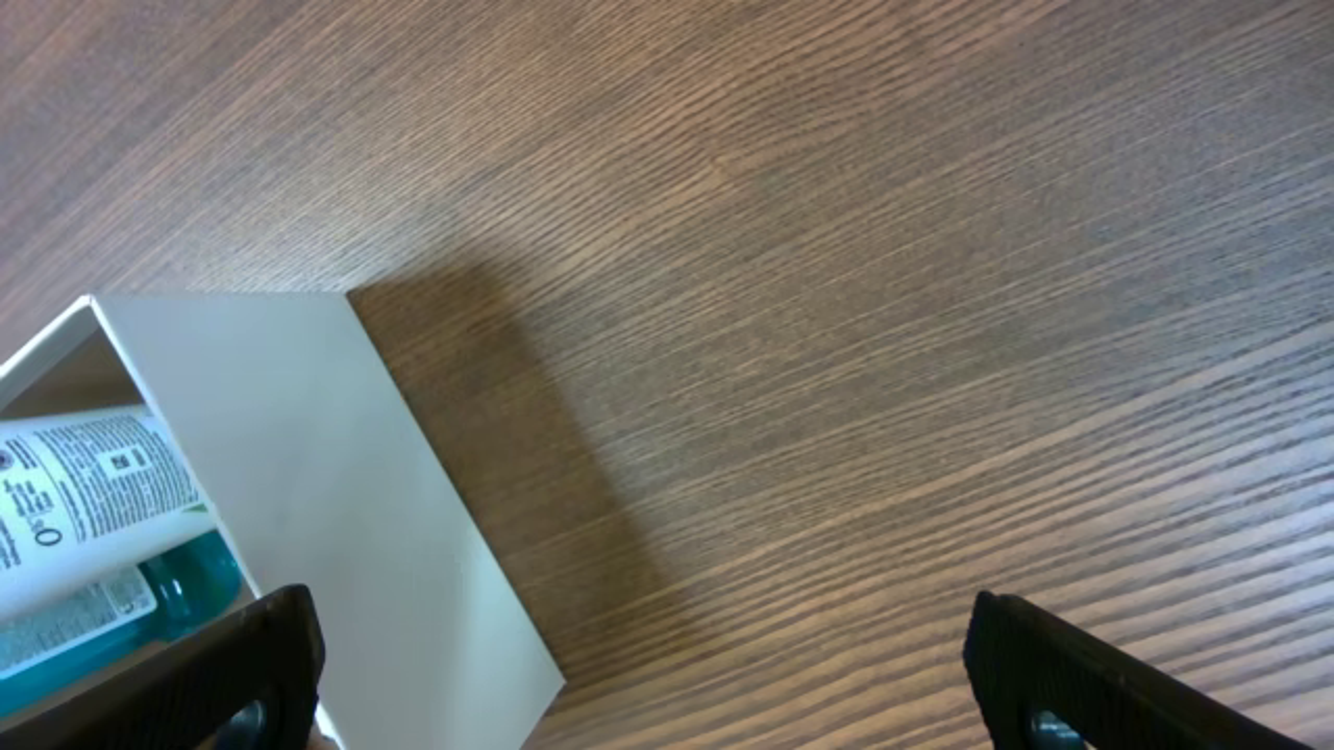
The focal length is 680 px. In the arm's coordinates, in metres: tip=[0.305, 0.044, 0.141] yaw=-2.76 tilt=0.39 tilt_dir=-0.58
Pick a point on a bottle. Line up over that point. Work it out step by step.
Bottle: at (159, 596)
Spot straight below the gripper: (759, 426)
Offset right in the picture: about -0.236 m
Offset up in the picture: about -0.077 m
Picture right, in the arm's axes = (cos(yaw), sin(yaw)) = (cos(-2.76), sin(-2.76)) = (-0.928, -0.372)
Picture up, in the arm's axes = (-sin(yaw), cos(yaw)) = (0.372, -0.928)
Move = offset right * picture right + offset up * picture up = -0.236 * (-0.928, -0.372) + (-0.077) * (0.372, -0.928) = (0.190, 0.159) m
New position = tip + move = (0.305, 0.044) + (0.190, 0.159) = (0.495, 0.203) m
Distance to move = sqrt(0.190^2 + 0.159^2) = 0.248 m
Lined up before moving (within 0.02 m)? 0.248 >= 0.02, so no
